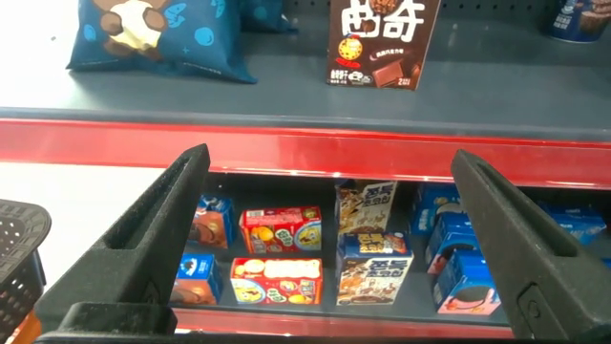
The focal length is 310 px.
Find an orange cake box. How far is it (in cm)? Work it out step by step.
Location: (270, 281)
Endpoints: (231, 280), (322, 282)
Apparent size = sqrt((322 - 231)^2 + (282 - 280)^2) = 91 px
True size: about 15.2 cm
Depth = focal length * true size / apparent size = 310 * 15.2 / 91 = 51.8 cm
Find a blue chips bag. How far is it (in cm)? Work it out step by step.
Location: (173, 37)
Endpoints: (78, 29), (238, 41)
Apparent size = sqrt((238 - 78)^2 + (41 - 29)^2) = 160 px
True size: about 15.6 cm
Depth = focal length * true size / apparent size = 310 * 15.6 / 160 = 30.2 cm
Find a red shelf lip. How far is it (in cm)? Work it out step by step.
Location: (342, 153)
Endpoints: (304, 175), (306, 128)
Apparent size = sqrt((306 - 304)^2 + (175 - 128)^2) = 47 px
True size: about 4.3 cm
Depth = focal length * true size / apparent size = 310 * 4.3 / 47 = 28.4 cm
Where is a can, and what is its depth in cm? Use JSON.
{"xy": [579, 22], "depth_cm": 39.2}
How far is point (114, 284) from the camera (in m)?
0.07
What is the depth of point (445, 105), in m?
0.30
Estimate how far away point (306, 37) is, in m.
0.41
